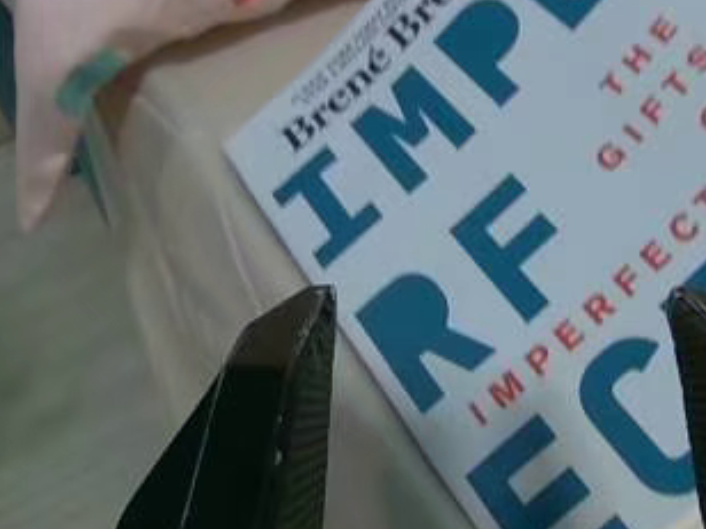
Estimate the camera's range to the book at pixel 601,209. In millimeters, please. Digits only. -> 249
The surface at 434,463 is less than 380 mm from camera, true? (Y/N) -> Y.
Can you tell me whether the surface at 395,470 or the surface at 427,44 is closer to the camera? -> surface at 395,470
